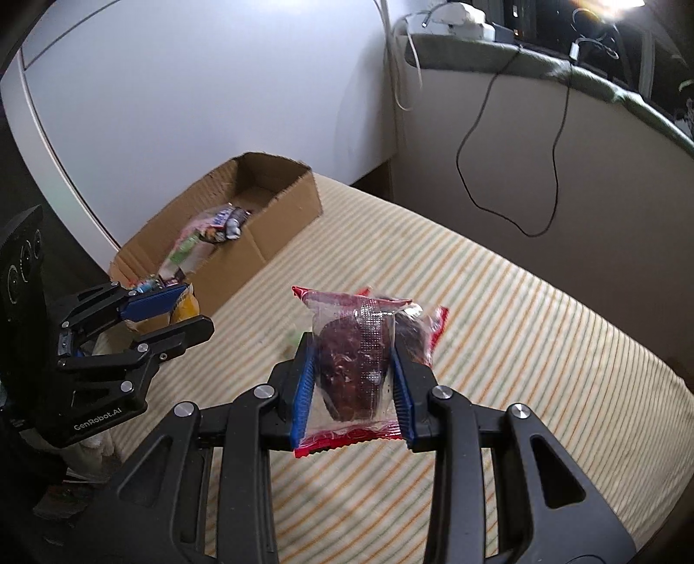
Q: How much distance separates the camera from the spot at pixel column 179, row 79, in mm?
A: 220 mm
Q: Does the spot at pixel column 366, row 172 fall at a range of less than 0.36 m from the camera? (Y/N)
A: N
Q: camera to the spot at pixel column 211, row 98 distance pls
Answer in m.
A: 0.271 m
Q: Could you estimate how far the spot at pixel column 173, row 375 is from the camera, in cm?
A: 21.0 cm
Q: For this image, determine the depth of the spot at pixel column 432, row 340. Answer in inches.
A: 7.7 in
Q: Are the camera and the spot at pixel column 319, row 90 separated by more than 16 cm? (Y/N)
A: Y
